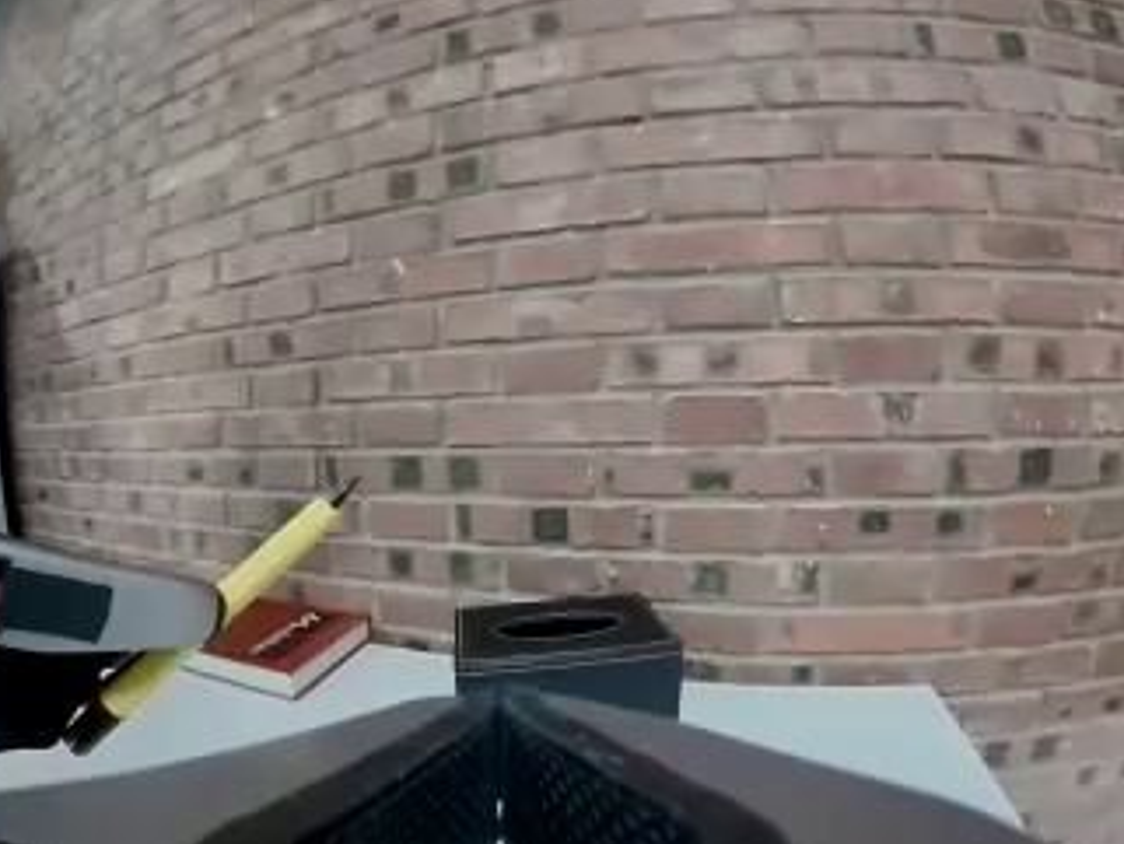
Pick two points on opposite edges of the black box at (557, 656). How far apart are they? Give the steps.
Actual size ≈ 19.3 cm
Edge pixels: (456, 656), (681, 656)
Size in pixels = 681 − 456 = 225 px
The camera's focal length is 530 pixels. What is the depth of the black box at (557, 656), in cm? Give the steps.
Depth = focal length × actual size ÷ size in pixels = 530 × 19.3 ÷ 225 = 45.5 cm
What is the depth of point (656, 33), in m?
0.494
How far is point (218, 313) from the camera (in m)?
0.691
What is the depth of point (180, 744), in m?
0.414
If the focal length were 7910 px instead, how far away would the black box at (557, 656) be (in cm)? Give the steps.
Depth = focal length × actual size ÷ size in pixels = 7910 × 19.3 ÷ 225 = 678.5 cm
